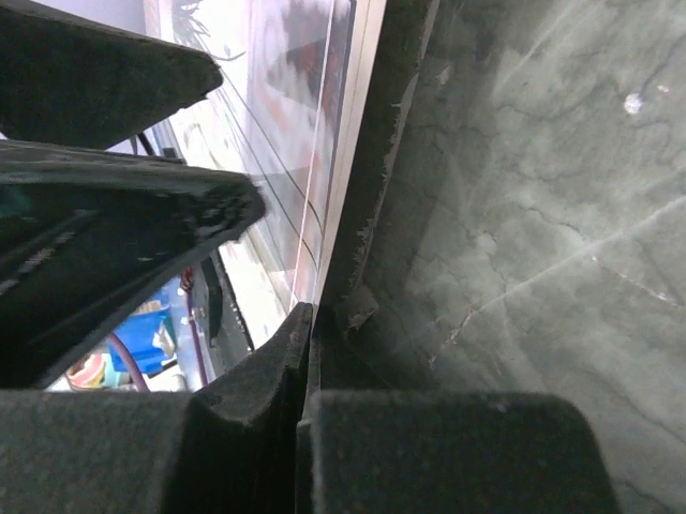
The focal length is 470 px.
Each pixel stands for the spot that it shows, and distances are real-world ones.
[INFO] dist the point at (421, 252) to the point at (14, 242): 83 mm
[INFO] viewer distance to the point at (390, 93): 101 mm
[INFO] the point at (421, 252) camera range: 101 mm
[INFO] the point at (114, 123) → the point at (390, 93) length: 116 mm
